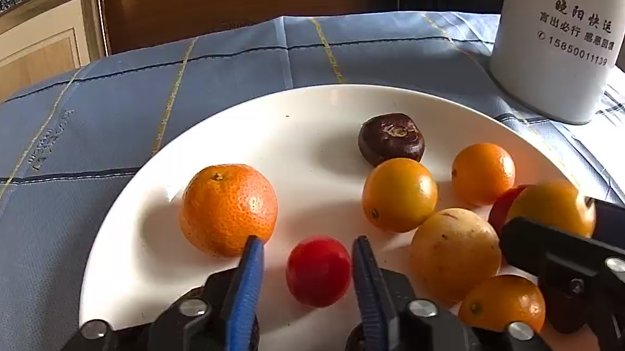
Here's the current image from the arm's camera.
Prompt: Does the width of the orange fruit at [229, 202] exceed 0.027m?
a) Yes b) No
Response: a

Prompt: What is the distance between the camera and the orange fruit at [229, 202]?
a) 0.063m b) 0.136m c) 0.294m
Response: b

Prompt: Estimate depth: the red round fruit at [318, 263].
a) 0.236m b) 0.124m c) 0.034m d) 0.065m
Response: b

